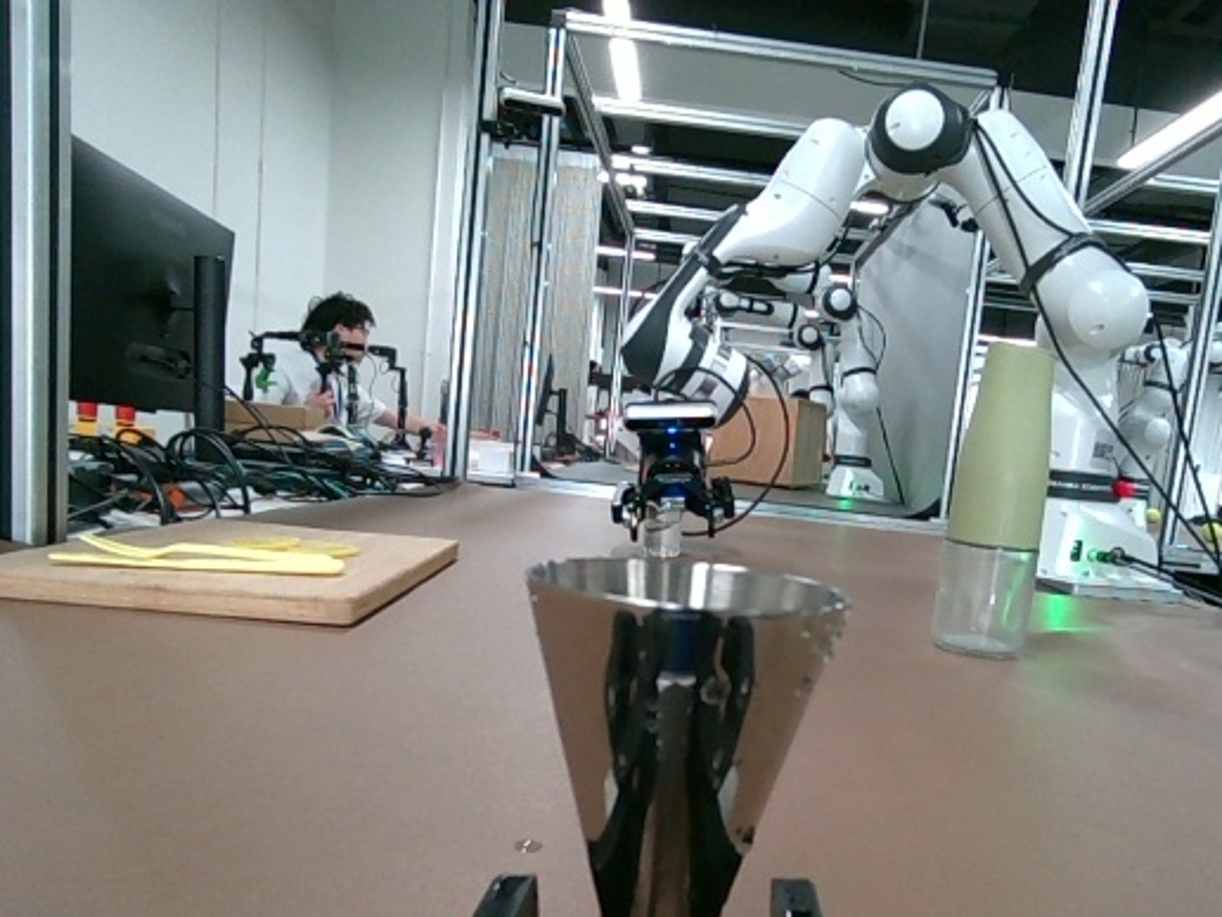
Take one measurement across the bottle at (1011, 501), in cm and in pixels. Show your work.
Real span ≈ 6.4 cm
Opposite edges: (955, 494), (1042, 506)
Apparent span = sqrt((1042 - 955)^2 + (506 - 494)^2) = 88 px
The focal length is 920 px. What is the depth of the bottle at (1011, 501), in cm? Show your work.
Depth = focal length * real span / apparent span = 920 * 6.4 / 88 = 66.9 cm
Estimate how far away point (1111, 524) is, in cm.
114.2
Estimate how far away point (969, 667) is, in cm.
65.5
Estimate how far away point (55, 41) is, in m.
0.630
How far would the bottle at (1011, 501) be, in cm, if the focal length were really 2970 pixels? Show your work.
Depth = focal length * real span / apparent span = 2970 * 6.4 / 88 = 216.0 cm
